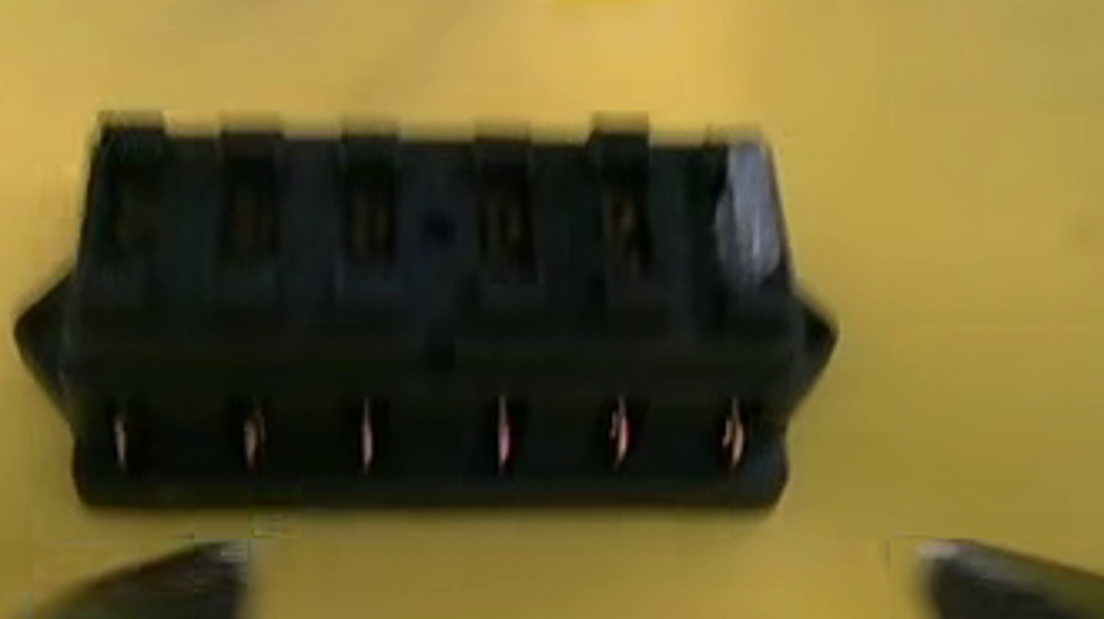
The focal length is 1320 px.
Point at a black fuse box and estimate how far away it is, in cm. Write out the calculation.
Location: (296, 319)
Edges: (424, 503), (428, 138)
Size in the image = sqrt((428 - 424)**2 + (503 - 138)**2) = 365 px
Actual size ~ 4.9 cm
Depth = focal length * actual size / size in the image = 1320 * 4.9 / 365 = 17.7 cm
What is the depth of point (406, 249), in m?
0.169
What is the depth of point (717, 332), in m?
0.167
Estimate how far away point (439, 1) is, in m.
0.229
